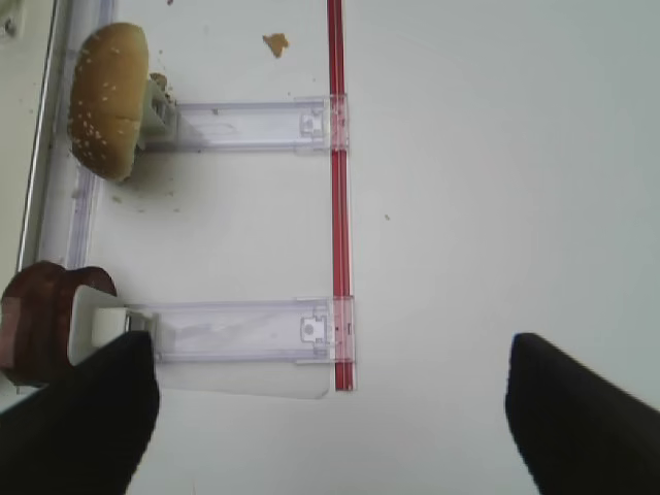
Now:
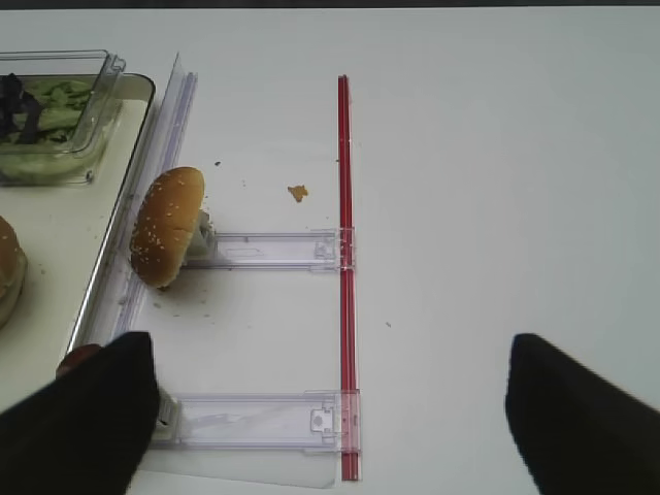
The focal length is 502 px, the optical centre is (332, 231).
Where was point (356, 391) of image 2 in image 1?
[350, 297]
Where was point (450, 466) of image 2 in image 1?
[450, 373]
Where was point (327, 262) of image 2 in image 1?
[315, 141]
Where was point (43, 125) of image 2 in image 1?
out of view
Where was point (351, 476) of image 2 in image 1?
[345, 386]
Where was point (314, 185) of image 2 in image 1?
[296, 34]
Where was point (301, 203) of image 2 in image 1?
[281, 59]
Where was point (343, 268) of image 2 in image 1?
[335, 149]
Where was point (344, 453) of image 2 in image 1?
[338, 362]
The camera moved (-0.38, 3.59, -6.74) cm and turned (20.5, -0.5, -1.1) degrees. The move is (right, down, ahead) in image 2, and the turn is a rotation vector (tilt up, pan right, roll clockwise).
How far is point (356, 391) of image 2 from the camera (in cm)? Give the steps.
In image 1: (350, 297)
Lens distortion: small
Corrected for the turn = (350, 297) rotated by (-20.5, 0.5, 1.1) degrees = (354, 498)
Disparity in y = 498 − 391 = 107 px
Pixels from centre = 498 − 231 = 267 px
Depth = (focal length × move down − pixels from centre × move ahead) / disparity = (502 × 3.59 − 267 × (-6.74)) / 107 = (1802.18 − (-1799.58)) / 107 = 3601.76 / 107 = 33.7 cm
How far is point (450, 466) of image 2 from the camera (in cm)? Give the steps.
In image 1: (450, 373)
Lens distortion: small
Corrected for the turn = (450, 373) rotated by (-20.5, 0.5, 1.1) degrees = (473, 603)
Disparity in y = 603 − 466 = 137 px
Pixels from centre = 603 − 231 = 372 px
Depth = (focal length × move down − pixels from centre × move ahead) / disparity = (502 × 3.59 − 372 × (-6.74)) / 137 = (1802.18 − (-2507.28)) / 137 = 4309.46 / 137 = 31.5 cm
